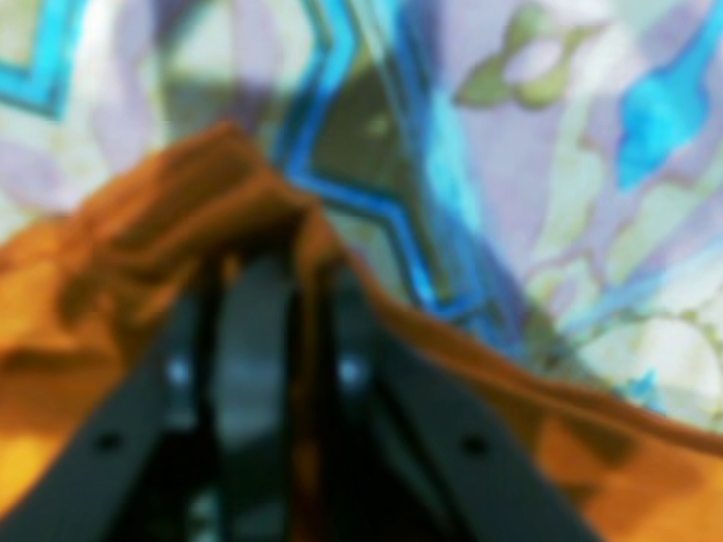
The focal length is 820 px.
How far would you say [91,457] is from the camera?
0.255 feet

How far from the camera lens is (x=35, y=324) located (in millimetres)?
98

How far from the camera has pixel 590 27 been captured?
0.353 feet

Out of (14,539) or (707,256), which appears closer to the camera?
(14,539)

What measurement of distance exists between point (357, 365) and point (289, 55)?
0.037 m

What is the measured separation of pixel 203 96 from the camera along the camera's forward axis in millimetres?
99

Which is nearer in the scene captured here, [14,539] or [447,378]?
[14,539]

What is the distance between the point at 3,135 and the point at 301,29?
3.7cm

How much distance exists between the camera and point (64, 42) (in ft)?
0.308

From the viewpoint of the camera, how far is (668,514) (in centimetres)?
13.7

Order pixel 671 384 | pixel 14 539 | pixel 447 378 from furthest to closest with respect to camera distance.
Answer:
pixel 671 384, pixel 447 378, pixel 14 539

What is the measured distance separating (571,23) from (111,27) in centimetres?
5.5

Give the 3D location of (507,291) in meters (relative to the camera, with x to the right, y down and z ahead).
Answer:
(0.020, 0.003, 0.118)

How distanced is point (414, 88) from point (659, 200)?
0.039 metres

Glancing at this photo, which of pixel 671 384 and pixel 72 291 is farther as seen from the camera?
pixel 671 384

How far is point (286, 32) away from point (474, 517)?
0.195 ft

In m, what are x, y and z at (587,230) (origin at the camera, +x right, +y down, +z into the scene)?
(0.031, -0.005, 0.118)

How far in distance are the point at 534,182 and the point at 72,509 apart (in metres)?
0.073

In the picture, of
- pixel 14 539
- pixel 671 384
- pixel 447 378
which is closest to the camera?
pixel 14 539

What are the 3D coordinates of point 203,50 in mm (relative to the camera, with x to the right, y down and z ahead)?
(-19, -25, 97)

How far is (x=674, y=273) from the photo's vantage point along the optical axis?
124mm

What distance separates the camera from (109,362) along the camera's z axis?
10.1cm

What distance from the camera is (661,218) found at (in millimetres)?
120
